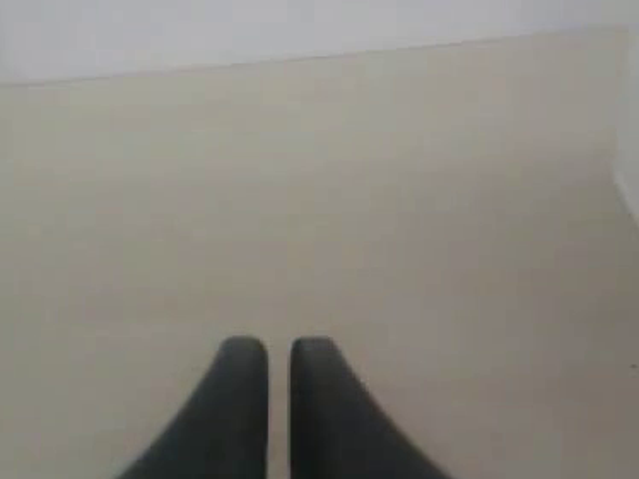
How far away from the viewer does the spot at <564, 303> sit (cm)?
Answer:
Around 40.2 centimeters.
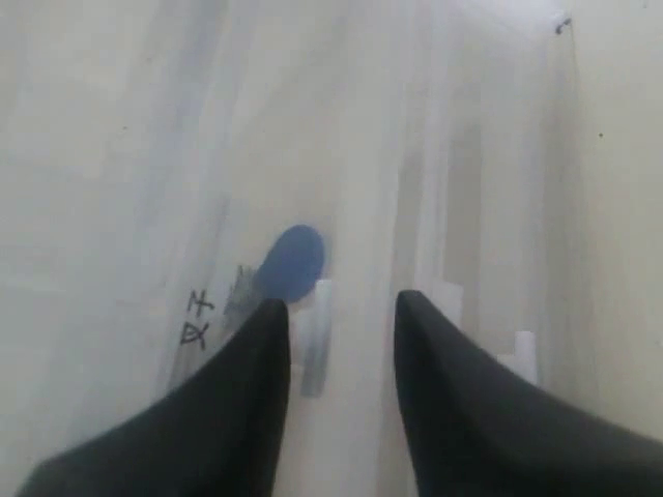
How far away from the viewer does the spot at <583, 180> sit (cm)?
Answer:
Around 20.1 centimeters.
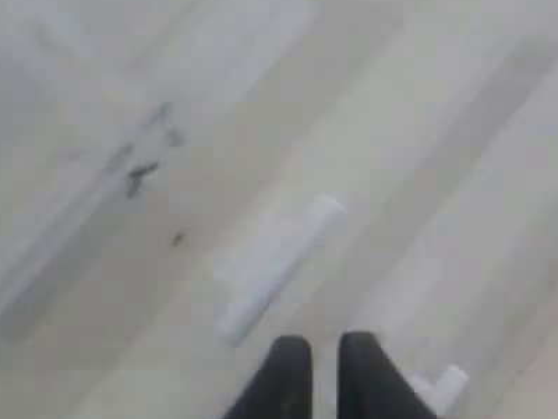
How far away from the viewer does the spot at <530, 328> sit (cm)?
Answer:
Around 20.0 centimeters.
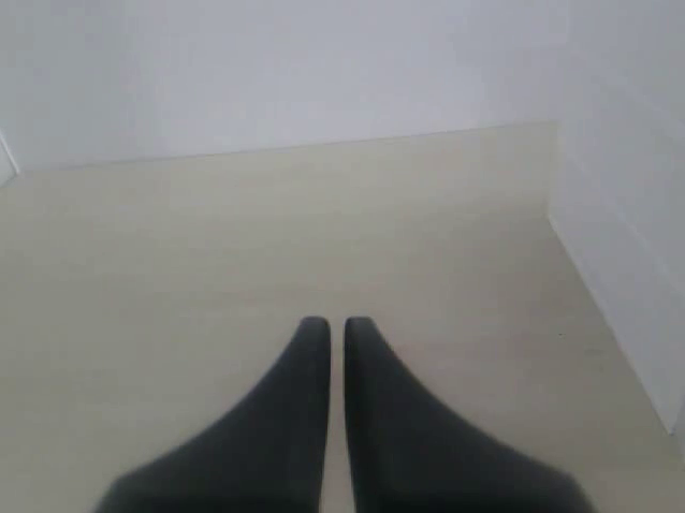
How far away from the viewer does the spot at <472, 272> sit (cm)?
Answer:
Around 42.4 centimeters.
